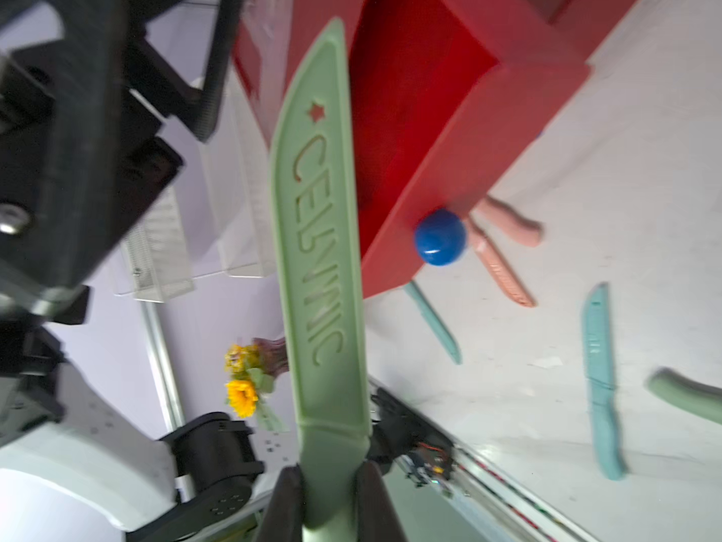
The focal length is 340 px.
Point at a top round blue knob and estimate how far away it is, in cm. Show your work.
Position in the image: (441, 233)
Opposite edges: (426, 217), (455, 259)
Apparent size = sqrt((455 - 426)^2 + (259 - 217)^2) = 51 px
True size: about 2.8 cm
Depth = focal length * true size / apparent size = 340 * 2.8 / 51 = 18.7 cm
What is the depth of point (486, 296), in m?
0.410
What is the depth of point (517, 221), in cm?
34.9
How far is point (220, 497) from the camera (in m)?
0.369
